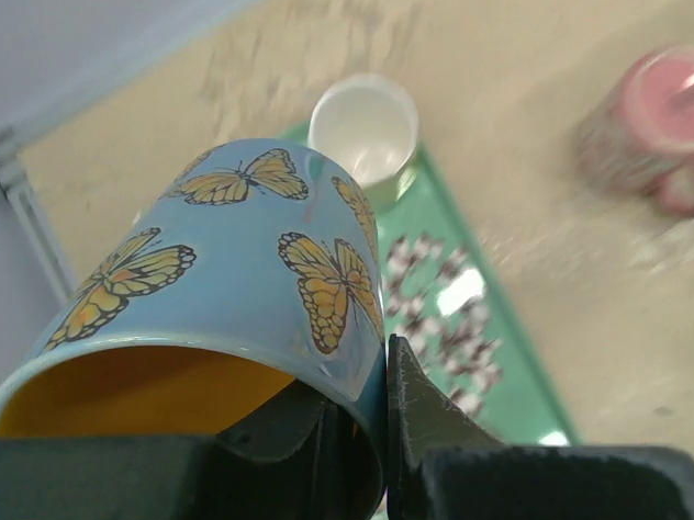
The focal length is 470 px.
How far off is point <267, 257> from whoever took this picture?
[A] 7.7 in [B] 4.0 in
B

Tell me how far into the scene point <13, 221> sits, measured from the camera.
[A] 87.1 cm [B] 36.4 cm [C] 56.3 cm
C

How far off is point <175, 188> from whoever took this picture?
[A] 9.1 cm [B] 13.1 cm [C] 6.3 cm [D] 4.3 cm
B

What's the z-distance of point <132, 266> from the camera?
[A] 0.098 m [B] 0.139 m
A

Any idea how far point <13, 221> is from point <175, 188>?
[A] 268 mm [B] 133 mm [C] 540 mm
C

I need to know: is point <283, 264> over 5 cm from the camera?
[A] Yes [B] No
A

